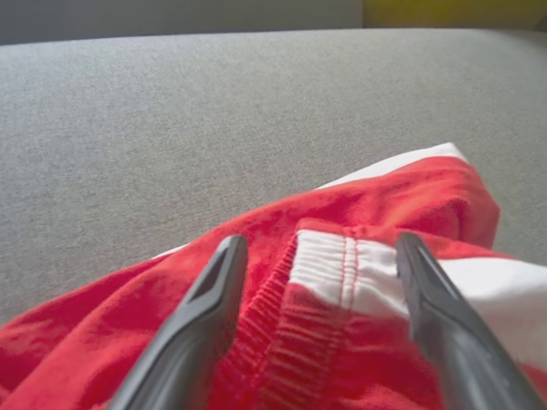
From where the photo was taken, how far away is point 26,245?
16.9 cm

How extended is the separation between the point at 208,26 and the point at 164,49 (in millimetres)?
158

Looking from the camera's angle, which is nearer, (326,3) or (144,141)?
(144,141)

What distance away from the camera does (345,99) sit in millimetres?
258

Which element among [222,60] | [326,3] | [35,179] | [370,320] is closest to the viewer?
[370,320]

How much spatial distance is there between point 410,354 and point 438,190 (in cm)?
7.4

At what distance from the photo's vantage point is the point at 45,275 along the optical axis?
164 millimetres

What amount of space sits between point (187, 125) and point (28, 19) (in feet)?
0.759

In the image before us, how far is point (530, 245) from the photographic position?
217 millimetres

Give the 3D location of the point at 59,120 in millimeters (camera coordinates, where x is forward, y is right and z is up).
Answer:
(210, -114, 45)

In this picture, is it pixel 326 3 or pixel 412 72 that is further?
pixel 326 3

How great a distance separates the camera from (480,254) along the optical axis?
11.6cm

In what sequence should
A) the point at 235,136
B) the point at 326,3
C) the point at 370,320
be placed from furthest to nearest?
1. the point at 326,3
2. the point at 235,136
3. the point at 370,320

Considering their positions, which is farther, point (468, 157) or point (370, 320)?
point (468, 157)

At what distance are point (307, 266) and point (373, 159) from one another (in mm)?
136

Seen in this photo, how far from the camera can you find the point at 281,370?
99 mm

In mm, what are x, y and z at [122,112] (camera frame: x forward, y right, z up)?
(220, -85, 53)

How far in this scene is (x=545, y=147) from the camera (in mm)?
275

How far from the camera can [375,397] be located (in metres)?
0.097

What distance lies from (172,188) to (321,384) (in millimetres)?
127

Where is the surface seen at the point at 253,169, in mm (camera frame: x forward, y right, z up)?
(209, -11, 20)

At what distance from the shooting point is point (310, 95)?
0.254 m

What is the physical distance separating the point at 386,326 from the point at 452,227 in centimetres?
5.9
